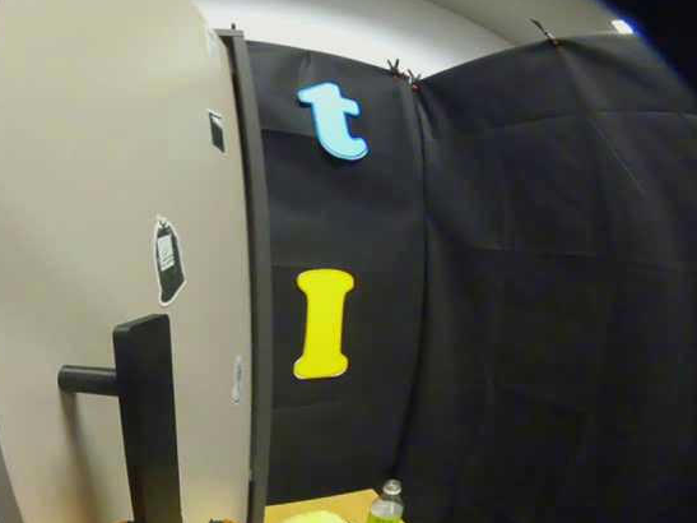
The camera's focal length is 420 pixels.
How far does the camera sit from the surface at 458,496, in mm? 963 mm
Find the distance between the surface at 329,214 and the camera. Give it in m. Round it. 1.04 m
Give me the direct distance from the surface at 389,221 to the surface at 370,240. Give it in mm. 92 mm
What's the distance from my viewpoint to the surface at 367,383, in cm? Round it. 108 cm
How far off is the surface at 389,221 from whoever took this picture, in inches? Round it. 45 in
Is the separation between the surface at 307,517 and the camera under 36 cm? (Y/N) N
